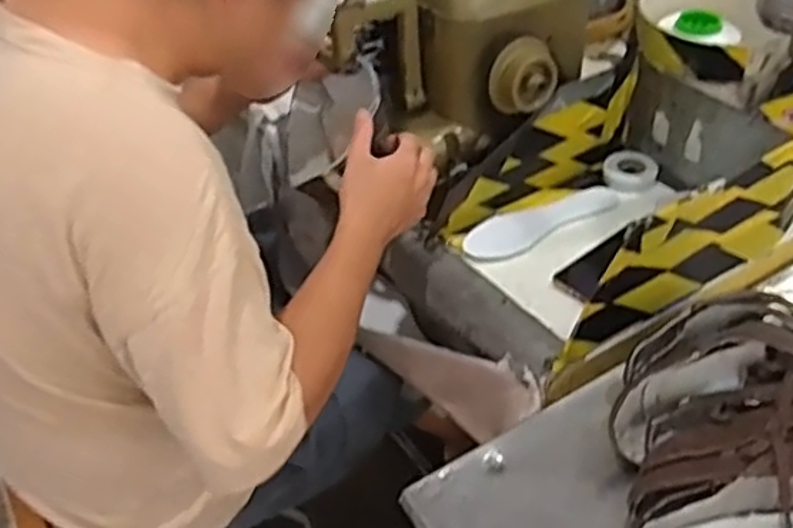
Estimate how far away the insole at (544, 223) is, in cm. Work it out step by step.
Edge pixels: (459, 247), (618, 200)
True size ≈ 21.5 cm
Apparent size = √((618 - 459)² + (247 - 200)²) = 166 px
Focal length ≈ 820 px
Distance from the camera = focal length × true size / apparent size = 820 × 21.5 / 166 = 106.2 cm
